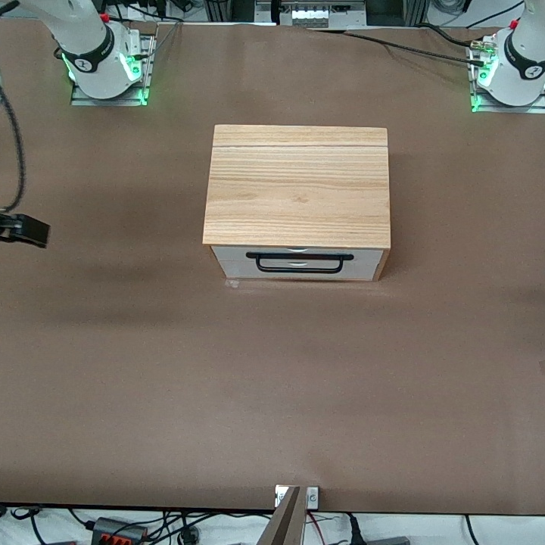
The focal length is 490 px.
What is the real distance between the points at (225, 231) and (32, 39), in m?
0.899
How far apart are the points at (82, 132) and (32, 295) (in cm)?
42.8
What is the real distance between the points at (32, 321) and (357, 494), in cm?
78.0
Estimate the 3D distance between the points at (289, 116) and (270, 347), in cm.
58.1
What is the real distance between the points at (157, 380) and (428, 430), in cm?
56.9
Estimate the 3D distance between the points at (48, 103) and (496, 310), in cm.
120.8
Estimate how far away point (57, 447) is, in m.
0.995
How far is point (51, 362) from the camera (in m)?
1.052
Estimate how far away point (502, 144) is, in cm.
121.7
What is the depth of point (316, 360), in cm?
105.3
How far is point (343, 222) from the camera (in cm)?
92.2
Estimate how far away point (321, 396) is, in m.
1.029
